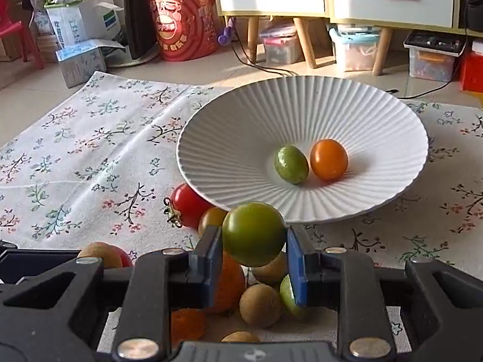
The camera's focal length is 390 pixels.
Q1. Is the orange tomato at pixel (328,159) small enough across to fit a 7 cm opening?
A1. Yes.

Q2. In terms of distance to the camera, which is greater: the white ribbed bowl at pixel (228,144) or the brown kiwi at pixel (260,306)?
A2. The white ribbed bowl.

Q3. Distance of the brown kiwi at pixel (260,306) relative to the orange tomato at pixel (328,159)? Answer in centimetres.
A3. 13.8 cm.

